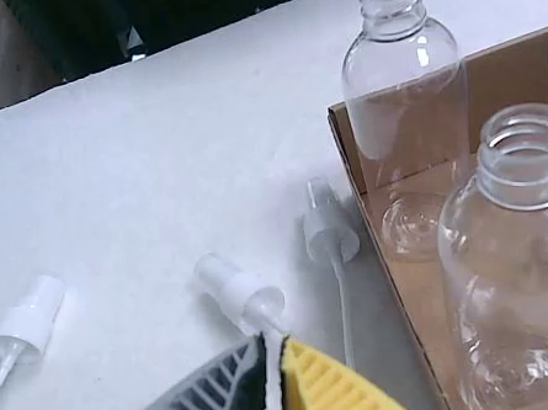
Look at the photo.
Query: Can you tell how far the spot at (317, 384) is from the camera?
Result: Roughly 0.108m from the viewpoint.
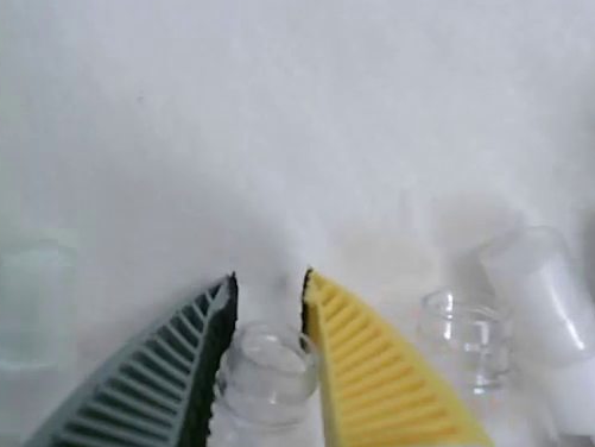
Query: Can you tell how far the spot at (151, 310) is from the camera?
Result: Roughly 0.134m from the viewpoint.
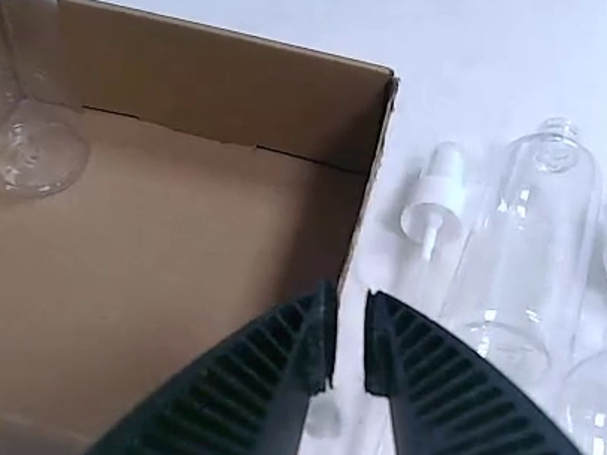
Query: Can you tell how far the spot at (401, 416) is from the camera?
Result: Roughly 0.101m from the viewpoint.
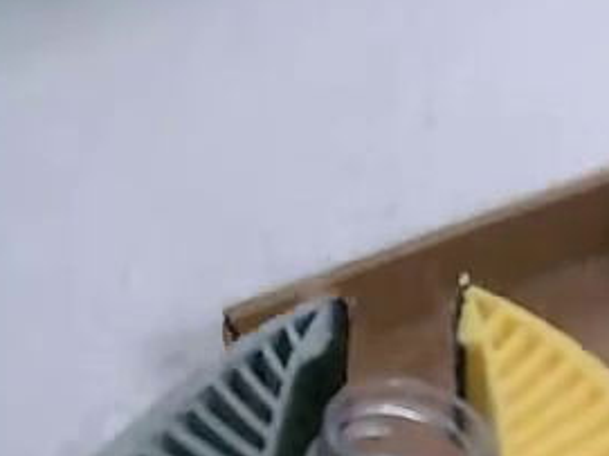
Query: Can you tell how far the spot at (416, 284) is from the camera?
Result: Roughly 0.298m from the viewpoint.
